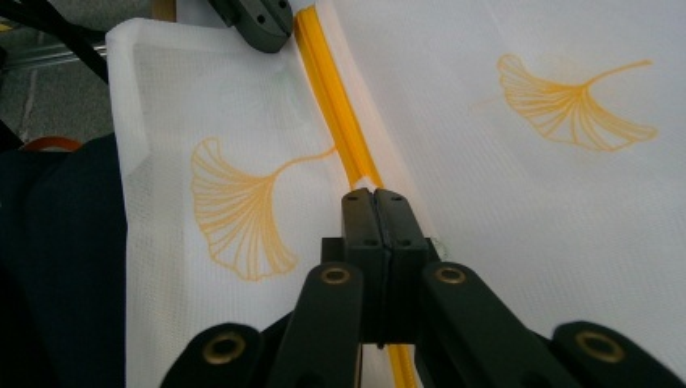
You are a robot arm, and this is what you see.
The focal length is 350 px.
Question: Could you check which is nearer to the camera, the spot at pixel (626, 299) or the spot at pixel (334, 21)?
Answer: I'd say the spot at pixel (626, 299).

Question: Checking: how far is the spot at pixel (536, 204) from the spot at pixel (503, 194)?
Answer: Looks like 11 mm.

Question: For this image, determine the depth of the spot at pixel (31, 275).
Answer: That's 177 mm.

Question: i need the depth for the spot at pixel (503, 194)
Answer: It's about 124 mm away.

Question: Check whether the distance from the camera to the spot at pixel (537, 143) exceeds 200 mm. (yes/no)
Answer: No

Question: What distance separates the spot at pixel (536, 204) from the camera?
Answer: 121 mm from the camera.

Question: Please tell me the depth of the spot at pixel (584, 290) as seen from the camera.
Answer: Maybe 111 mm.

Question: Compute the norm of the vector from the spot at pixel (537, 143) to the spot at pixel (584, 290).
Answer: Best guess: 53 mm.

